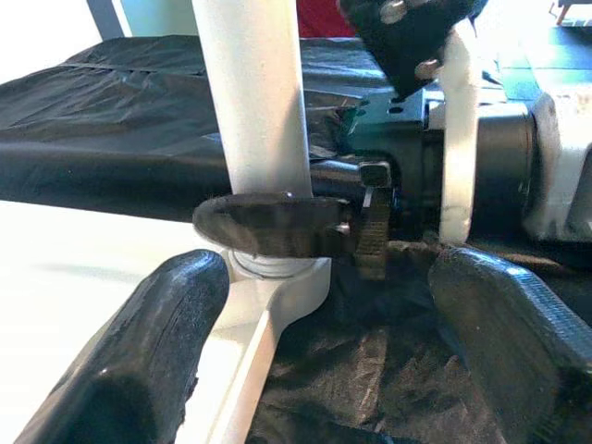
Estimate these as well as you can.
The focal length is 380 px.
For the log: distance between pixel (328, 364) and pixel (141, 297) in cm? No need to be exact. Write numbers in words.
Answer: Twelve centimetres
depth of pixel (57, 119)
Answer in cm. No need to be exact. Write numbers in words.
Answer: Forty centimetres
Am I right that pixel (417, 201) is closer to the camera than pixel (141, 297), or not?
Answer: No
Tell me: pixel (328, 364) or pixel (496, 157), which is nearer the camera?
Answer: Pixel (496, 157)
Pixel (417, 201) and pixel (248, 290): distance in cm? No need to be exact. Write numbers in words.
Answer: Nine centimetres
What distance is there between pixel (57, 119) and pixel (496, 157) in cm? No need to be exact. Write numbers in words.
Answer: Forty-four centimetres
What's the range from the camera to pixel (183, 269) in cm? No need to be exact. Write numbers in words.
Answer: Eight centimetres
